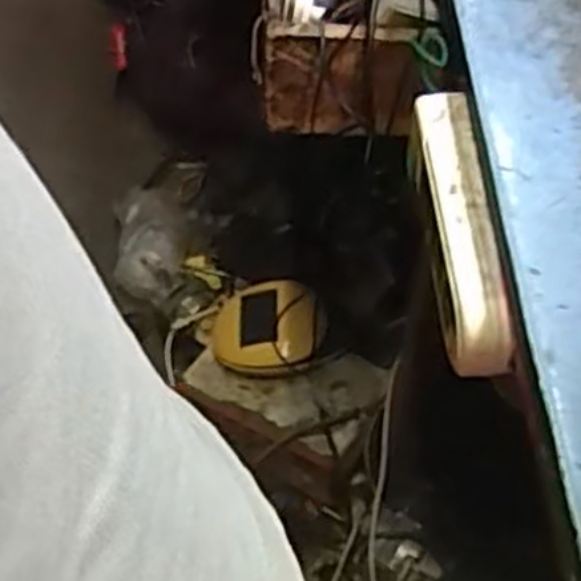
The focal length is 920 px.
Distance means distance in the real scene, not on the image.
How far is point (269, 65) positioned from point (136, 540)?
56.1 cm

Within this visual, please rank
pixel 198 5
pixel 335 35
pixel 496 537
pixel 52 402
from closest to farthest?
pixel 52 402
pixel 335 35
pixel 496 537
pixel 198 5

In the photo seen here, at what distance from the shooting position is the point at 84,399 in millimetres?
180

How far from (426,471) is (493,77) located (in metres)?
0.760

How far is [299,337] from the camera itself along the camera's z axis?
1.195 m

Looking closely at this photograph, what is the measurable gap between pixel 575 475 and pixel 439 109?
251 mm

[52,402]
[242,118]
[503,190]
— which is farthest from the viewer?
[242,118]

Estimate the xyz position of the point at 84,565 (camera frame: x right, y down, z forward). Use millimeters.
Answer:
(-39, 53, 177)

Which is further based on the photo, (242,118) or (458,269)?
(242,118)

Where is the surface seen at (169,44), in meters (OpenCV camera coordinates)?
(-0.209, -0.427, 1.640)

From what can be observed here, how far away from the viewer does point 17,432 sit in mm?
166

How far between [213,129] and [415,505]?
0.737m

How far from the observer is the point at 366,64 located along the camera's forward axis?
27.49 inches

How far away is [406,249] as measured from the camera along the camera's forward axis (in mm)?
1426

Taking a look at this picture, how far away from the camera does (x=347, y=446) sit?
1.138 meters

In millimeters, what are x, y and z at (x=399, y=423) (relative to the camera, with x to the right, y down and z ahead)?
(146, 178, 1226)

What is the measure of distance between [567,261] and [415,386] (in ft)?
2.650

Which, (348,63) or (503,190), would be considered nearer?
(503,190)

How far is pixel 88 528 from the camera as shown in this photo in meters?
0.178

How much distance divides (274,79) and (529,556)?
2.319 ft

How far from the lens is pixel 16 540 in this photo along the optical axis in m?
0.168

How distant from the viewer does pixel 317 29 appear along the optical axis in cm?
68.0

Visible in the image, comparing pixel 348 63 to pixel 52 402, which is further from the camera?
pixel 348 63
